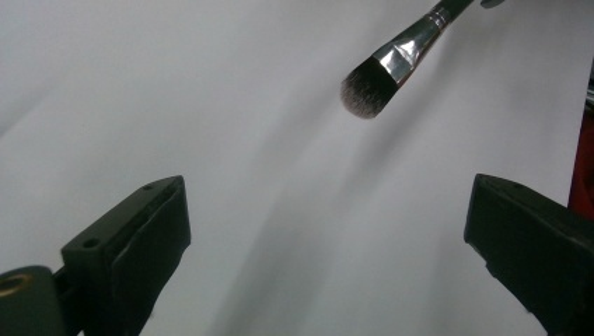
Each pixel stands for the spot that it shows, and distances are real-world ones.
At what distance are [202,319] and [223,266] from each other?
0.024 m

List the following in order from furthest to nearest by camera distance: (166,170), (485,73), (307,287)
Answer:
(485,73) → (166,170) → (307,287)

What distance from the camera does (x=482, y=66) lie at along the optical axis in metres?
0.213

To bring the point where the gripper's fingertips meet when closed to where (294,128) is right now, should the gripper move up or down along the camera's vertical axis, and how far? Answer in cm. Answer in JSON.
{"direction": "up", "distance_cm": 3.2}

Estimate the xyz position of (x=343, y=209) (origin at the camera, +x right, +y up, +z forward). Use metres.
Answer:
(0.025, -0.022, 0.163)

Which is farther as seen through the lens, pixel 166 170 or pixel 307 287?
pixel 166 170

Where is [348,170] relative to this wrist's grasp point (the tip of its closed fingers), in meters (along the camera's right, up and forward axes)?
(0.019, 0.006, 0.060)

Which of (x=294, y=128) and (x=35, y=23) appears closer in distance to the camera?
(x=294, y=128)

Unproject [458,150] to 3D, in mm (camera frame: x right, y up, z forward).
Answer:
(97, 11, 182)

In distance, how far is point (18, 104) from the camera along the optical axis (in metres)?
0.184

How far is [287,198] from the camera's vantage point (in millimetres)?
164

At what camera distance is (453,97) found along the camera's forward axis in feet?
0.655

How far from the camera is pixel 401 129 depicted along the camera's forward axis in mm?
187

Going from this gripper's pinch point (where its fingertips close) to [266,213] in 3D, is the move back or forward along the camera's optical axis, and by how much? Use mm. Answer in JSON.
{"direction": "forward", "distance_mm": 47}

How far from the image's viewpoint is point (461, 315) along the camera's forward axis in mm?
142

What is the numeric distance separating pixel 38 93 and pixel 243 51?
13.0 centimetres

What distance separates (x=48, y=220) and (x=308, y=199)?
13.4 centimetres

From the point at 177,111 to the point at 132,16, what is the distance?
3.79 inches

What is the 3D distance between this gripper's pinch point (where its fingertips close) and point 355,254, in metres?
0.057

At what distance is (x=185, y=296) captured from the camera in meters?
0.141

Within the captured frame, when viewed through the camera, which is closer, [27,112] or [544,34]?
[27,112]

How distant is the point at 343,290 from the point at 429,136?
10.5 centimetres

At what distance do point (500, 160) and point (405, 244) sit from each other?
0.083 m

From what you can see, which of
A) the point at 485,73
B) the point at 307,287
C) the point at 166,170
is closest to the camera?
the point at 307,287

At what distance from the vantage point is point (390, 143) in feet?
0.598

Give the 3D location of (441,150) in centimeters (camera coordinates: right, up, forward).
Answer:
(8.7, 1.1, 18.1)

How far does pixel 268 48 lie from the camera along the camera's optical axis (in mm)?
212
